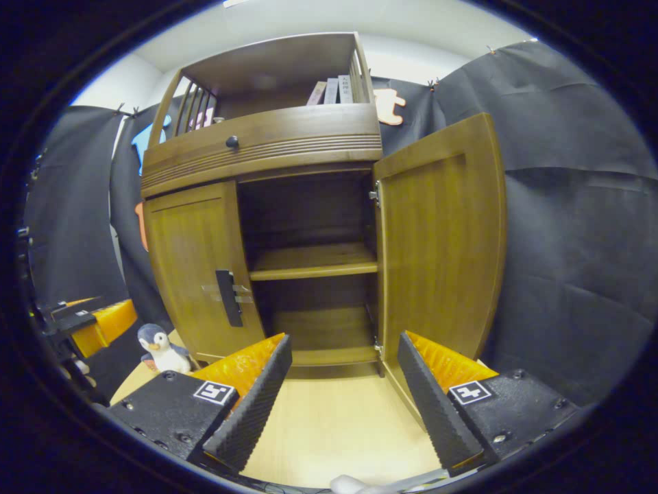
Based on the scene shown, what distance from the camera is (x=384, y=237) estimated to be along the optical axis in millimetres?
381

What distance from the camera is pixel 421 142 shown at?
0.201 m

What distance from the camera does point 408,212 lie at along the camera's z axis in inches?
10.84

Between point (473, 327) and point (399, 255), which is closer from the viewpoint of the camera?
point (473, 327)

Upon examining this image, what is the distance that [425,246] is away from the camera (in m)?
0.247

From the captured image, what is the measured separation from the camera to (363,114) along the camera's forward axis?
351 millimetres

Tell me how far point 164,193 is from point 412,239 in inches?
20.12

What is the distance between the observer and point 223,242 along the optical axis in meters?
0.407

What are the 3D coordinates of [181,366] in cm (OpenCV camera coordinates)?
(-46.4, 40.7, 46.1)

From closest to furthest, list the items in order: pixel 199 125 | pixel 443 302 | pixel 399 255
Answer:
pixel 443 302
pixel 399 255
pixel 199 125

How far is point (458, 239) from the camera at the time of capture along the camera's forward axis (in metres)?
0.180

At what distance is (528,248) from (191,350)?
1.160 meters

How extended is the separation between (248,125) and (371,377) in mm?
755

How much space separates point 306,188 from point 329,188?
0.246 feet

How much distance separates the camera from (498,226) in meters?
0.127

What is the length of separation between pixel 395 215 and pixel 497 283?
0.209 m

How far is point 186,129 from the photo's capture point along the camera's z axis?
1.650 ft

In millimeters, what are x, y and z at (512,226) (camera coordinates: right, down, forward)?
(684, -96, 604)

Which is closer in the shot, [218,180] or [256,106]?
[218,180]

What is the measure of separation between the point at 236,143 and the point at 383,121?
81.3cm

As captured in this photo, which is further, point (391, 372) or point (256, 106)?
point (256, 106)

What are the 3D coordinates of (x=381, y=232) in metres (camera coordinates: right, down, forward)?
(0.095, -0.029, 0.387)

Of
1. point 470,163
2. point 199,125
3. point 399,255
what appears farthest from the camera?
point 199,125
